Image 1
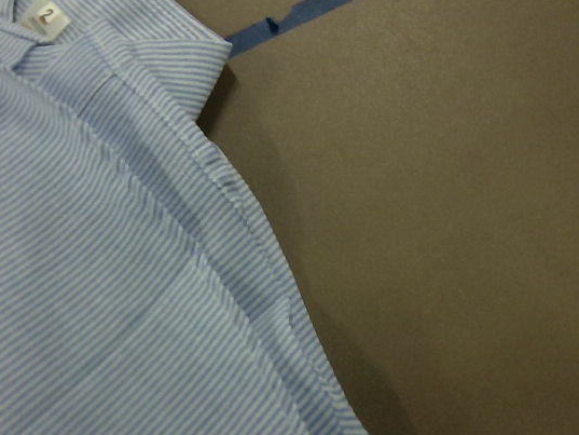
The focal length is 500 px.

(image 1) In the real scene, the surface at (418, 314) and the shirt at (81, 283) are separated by 4.5 inches, point to point.
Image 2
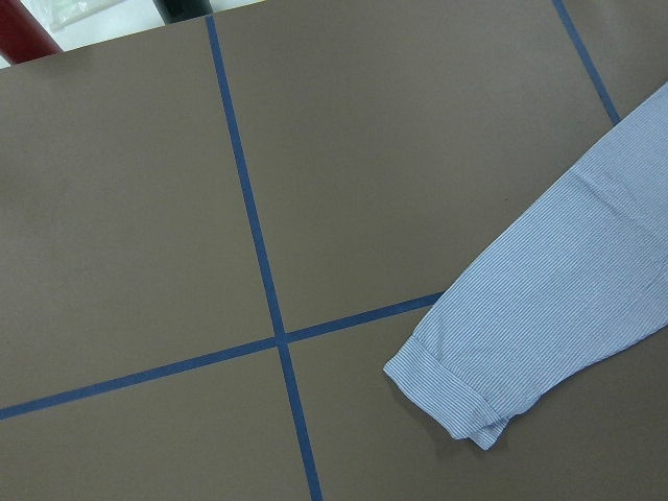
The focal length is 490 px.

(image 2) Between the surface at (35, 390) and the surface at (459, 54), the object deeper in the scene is the surface at (459, 54).
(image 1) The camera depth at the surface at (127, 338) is 6.3 inches.
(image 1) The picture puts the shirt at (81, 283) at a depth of 6.6 inches.
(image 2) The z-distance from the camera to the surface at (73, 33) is 28.1 inches.
